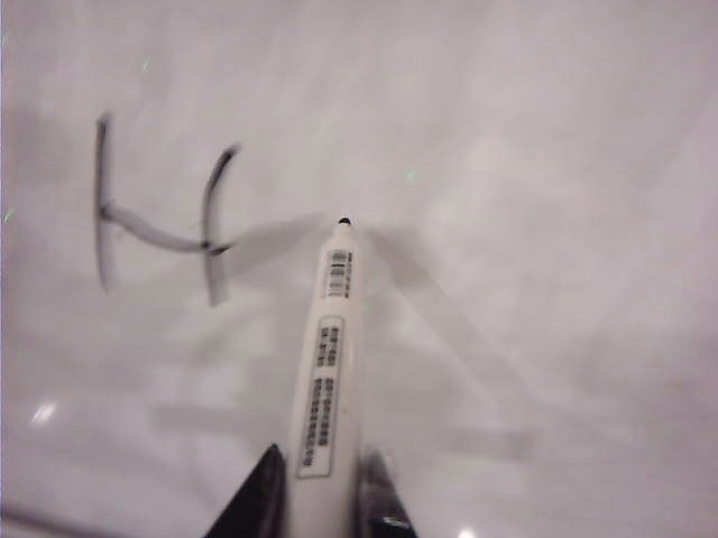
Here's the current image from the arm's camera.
What's the range from the camera to the whiteboard at x=561, y=224 (inches)?
The whiteboard at x=561, y=224 lies at roughly 7.6 inches from the camera.

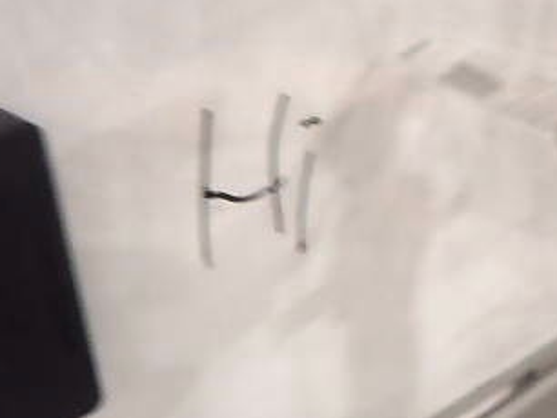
What's the range from the camera to pixel x=457, y=360 (inches)?
Pixel x=457, y=360 lies at roughly 24.9 inches from the camera.

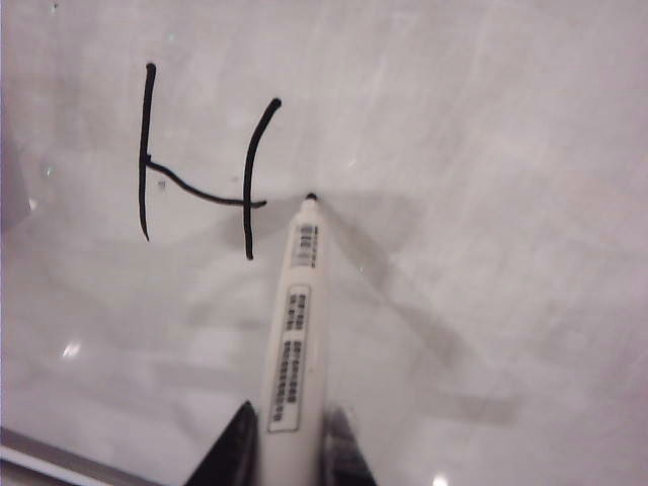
What's the range from the camera to pixel x=104, y=95 (inches)?
Pixel x=104, y=95 lies at roughly 7.0 inches from the camera.

